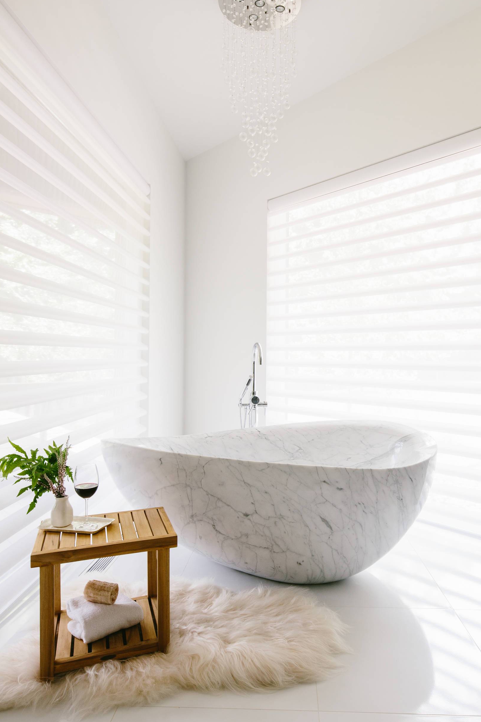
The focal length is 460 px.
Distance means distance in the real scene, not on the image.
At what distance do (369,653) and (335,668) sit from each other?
0.15 meters

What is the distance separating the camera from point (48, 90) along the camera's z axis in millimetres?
1982

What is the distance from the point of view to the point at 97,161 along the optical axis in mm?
2485

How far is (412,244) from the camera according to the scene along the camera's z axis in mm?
2811

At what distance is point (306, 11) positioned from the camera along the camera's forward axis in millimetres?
2448

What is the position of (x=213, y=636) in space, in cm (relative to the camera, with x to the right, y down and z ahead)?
(-9, 94, 155)

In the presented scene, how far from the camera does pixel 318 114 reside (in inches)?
125

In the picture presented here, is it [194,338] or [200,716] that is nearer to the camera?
[200,716]

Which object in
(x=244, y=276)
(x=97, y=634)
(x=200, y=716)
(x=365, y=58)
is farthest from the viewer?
(x=244, y=276)

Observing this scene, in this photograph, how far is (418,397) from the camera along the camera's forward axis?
2766mm

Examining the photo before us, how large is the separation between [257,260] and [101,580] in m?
2.46

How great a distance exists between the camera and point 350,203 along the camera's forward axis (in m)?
3.10

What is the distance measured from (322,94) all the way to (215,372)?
6.96 ft

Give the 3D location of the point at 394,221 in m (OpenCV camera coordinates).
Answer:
(0.97, -0.88, 2.92)

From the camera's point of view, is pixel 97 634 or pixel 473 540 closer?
pixel 97 634

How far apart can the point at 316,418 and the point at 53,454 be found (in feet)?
6.57

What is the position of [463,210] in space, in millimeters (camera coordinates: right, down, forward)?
(1275, -858, 2638)

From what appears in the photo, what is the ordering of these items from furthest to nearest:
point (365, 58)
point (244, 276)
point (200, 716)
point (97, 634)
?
point (244, 276), point (365, 58), point (97, 634), point (200, 716)

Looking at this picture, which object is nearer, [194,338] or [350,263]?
[350,263]

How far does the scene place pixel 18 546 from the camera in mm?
1848

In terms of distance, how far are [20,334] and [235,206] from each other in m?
2.30

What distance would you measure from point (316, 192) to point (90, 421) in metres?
2.11

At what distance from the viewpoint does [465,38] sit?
2490 millimetres
